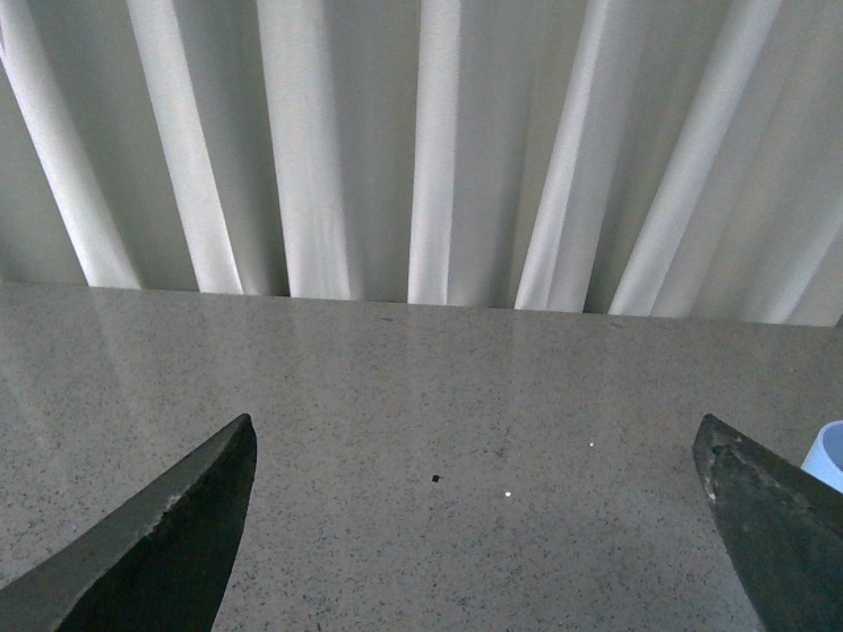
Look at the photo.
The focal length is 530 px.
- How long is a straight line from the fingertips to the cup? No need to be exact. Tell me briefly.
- Distance from the fingertips to the cup: 325 millimetres.
